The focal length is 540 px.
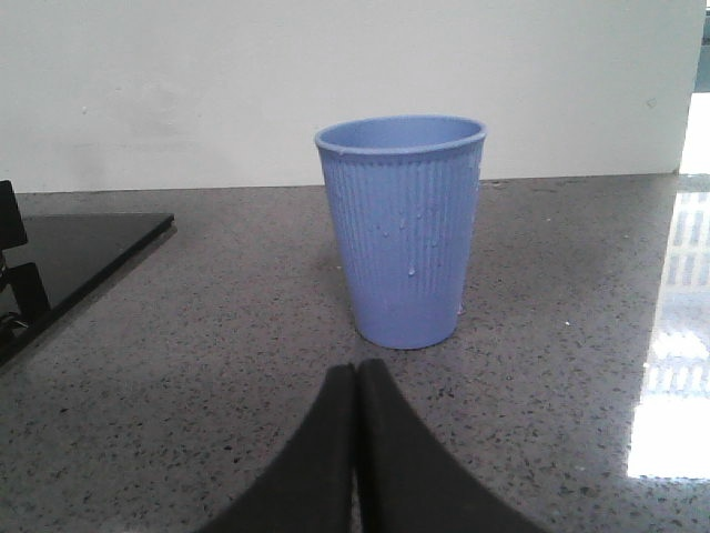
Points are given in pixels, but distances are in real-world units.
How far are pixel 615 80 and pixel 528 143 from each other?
0.293 feet

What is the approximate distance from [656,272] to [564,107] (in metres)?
0.221

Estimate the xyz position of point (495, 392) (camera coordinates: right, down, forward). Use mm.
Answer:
(61, 62, 245)

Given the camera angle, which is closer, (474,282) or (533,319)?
(533,319)

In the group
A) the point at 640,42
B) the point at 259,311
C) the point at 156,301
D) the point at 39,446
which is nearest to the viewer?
the point at 39,446

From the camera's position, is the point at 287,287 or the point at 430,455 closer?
the point at 430,455

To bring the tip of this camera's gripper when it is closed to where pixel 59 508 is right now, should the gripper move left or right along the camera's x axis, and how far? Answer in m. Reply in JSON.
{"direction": "left", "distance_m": 0.111}

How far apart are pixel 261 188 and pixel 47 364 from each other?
12.43 inches

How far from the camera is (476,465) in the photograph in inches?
8.16

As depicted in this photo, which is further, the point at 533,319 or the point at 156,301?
the point at 156,301

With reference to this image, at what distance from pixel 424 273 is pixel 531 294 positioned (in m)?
0.103

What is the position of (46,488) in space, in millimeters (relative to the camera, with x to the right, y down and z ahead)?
(-121, 90, 211)

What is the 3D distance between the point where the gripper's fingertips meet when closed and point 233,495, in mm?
112

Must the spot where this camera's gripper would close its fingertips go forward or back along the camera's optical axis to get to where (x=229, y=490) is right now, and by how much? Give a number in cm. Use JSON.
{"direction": "forward", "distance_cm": 8.7}

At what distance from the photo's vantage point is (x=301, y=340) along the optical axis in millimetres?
295

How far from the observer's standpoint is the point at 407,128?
0.983 ft

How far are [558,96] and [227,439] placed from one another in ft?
1.404

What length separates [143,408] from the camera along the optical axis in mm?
251

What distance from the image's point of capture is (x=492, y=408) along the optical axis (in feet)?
0.775

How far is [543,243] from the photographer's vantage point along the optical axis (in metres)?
0.397

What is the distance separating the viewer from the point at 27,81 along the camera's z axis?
1.831ft

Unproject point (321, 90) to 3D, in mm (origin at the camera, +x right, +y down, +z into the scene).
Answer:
(-37, -161, 531)

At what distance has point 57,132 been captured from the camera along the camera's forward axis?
22.75 inches

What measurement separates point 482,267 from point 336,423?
29.3 centimetres

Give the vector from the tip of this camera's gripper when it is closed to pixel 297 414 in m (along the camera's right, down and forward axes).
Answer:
(-0.028, 0.038, 0.122)

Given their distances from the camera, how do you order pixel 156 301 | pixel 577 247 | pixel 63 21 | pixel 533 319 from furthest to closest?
1. pixel 63 21
2. pixel 577 247
3. pixel 156 301
4. pixel 533 319

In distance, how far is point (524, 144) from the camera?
527 millimetres
